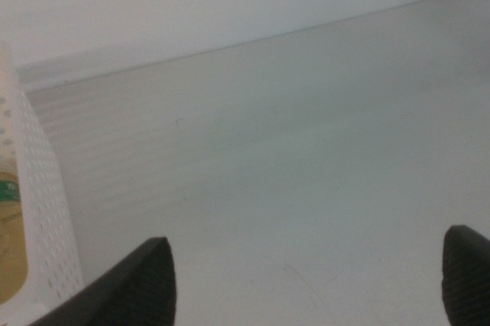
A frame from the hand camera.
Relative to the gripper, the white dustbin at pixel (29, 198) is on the left.
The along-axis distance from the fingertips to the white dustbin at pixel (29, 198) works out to 16 cm.
